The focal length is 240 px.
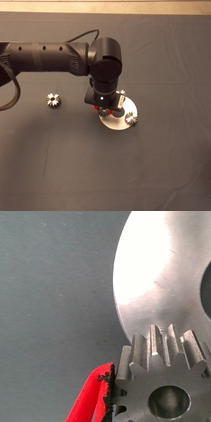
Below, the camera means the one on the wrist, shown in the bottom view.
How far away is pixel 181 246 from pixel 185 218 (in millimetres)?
12

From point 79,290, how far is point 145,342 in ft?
0.177

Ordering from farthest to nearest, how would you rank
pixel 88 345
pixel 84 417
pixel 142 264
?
pixel 88 345
pixel 142 264
pixel 84 417

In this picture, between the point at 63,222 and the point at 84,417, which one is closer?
the point at 84,417

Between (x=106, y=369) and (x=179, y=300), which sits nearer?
(x=106, y=369)

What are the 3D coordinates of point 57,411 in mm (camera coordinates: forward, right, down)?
(171, -33, 67)

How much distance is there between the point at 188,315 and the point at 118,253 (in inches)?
1.92

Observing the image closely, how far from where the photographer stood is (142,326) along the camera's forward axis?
0.422 ft

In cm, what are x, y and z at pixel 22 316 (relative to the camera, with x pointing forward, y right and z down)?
(14.3, -4.7, 0.0)

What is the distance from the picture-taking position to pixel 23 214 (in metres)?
0.120

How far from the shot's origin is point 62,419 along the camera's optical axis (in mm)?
174

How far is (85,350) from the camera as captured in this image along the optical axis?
14.6 cm

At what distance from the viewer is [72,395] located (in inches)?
6.43

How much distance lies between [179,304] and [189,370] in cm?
5.2

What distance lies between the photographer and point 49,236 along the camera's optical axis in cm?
12.2

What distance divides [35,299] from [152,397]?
85 mm

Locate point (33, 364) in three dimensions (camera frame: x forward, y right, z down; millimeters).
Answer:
(156, -44, 30)

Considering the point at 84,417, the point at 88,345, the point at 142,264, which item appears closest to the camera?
the point at 84,417

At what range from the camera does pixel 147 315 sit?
0.411 ft

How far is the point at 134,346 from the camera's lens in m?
0.087

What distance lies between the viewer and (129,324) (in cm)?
13.0

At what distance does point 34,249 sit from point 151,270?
60 mm
